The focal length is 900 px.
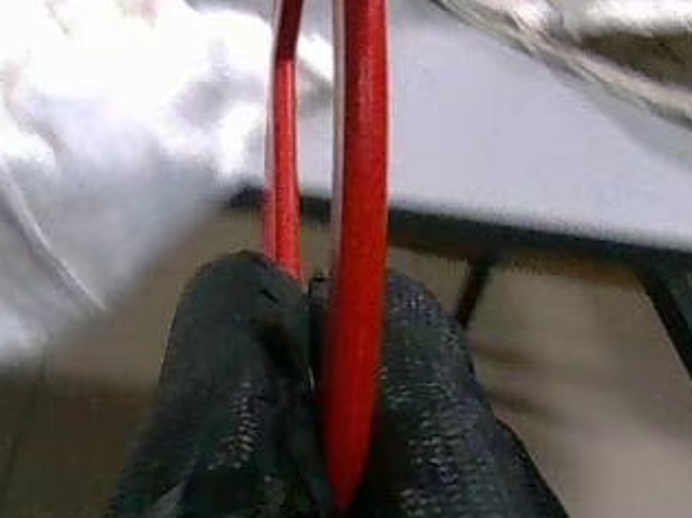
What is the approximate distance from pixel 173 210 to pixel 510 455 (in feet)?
0.839

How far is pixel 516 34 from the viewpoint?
463mm

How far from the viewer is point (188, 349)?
0.071 metres

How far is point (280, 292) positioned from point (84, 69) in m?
0.252

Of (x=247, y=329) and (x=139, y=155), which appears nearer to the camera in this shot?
(x=247, y=329)

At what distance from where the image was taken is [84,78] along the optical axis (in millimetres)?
300

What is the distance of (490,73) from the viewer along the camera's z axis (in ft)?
1.399

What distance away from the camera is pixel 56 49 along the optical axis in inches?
12.06

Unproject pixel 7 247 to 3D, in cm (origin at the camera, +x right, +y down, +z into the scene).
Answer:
(-11.8, -0.4, 29.7)

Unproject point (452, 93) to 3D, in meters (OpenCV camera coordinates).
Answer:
(0.047, -0.074, 0.404)

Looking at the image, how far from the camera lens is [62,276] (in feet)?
1.003

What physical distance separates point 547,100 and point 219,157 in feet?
0.571

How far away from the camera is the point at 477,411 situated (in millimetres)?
68

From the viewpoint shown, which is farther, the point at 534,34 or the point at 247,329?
the point at 534,34

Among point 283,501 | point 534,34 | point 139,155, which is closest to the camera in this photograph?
point 283,501

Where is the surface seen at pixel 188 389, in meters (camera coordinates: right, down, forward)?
(-0.012, 0.010, 0.066)

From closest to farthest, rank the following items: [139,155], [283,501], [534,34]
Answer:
[283,501] < [139,155] < [534,34]

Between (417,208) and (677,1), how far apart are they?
0.633 ft

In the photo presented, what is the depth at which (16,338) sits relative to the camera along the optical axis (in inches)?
12.41

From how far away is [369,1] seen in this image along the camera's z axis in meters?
0.067

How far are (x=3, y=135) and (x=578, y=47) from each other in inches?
11.65
